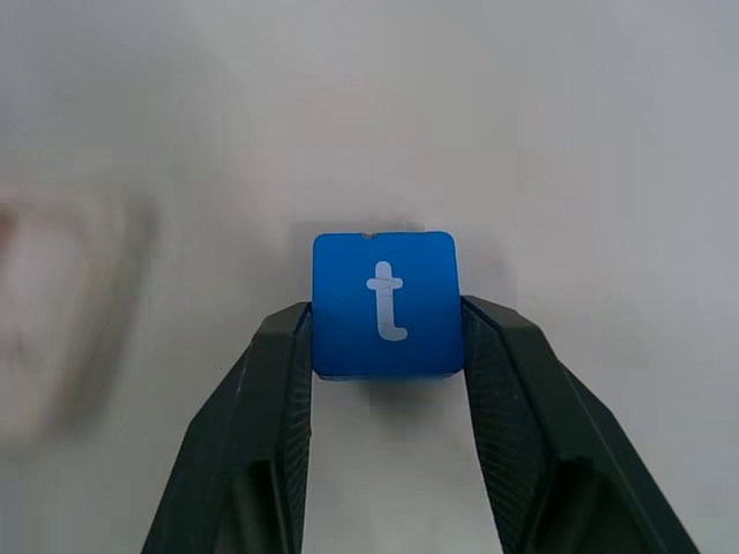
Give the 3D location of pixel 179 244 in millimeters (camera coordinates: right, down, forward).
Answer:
(-52, -9, 129)

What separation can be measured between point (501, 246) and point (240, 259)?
0.073m

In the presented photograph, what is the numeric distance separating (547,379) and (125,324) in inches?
4.16

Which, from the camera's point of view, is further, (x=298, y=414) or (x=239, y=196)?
(x=239, y=196)

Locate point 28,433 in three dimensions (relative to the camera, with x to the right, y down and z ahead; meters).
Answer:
(-0.083, 0.039, 0.111)

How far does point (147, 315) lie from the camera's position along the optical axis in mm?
122

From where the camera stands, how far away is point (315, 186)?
0.442 feet

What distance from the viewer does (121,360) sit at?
0.385 feet

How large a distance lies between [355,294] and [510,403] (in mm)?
41

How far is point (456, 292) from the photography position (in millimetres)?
98

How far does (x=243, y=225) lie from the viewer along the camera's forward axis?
0.132 metres

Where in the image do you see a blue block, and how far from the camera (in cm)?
(386,301), 9.8 cm

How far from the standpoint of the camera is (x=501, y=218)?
12.8 cm

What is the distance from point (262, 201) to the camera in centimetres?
13.4

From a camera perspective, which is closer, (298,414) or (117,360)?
(298,414)

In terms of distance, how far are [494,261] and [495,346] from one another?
54mm

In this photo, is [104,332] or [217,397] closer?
[217,397]

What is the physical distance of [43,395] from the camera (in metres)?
0.114
